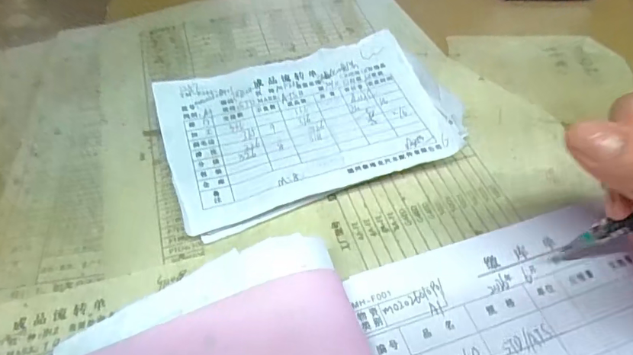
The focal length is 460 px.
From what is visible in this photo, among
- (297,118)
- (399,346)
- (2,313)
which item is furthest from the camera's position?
(297,118)

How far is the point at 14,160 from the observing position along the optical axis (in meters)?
0.260

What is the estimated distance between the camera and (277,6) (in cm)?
33.9

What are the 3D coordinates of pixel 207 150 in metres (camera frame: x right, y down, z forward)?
(-0.059, -0.014, 0.248)

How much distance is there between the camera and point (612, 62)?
0.980 ft

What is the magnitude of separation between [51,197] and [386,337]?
0.606 ft

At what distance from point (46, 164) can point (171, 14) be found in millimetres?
142

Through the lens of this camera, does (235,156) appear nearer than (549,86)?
Yes

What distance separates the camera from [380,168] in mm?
235

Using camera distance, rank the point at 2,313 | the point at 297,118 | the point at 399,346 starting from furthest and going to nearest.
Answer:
the point at 297,118 → the point at 2,313 → the point at 399,346

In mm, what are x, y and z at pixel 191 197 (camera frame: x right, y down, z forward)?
(-62, 10, 229)

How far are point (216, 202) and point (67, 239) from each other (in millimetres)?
75

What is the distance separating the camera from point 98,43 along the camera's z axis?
31.5 cm

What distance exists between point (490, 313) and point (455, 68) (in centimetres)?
16.4

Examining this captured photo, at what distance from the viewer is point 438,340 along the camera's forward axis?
18.8 centimetres

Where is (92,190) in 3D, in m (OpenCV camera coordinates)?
(-0.118, 0.007, 0.244)

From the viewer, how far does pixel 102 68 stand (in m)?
0.296

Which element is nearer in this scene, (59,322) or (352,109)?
(59,322)

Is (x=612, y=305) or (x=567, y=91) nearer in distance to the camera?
(x=612, y=305)

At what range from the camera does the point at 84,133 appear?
0.266 metres

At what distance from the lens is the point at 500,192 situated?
24.0 cm

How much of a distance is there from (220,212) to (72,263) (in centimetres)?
7.3

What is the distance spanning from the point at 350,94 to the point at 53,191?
0.172m
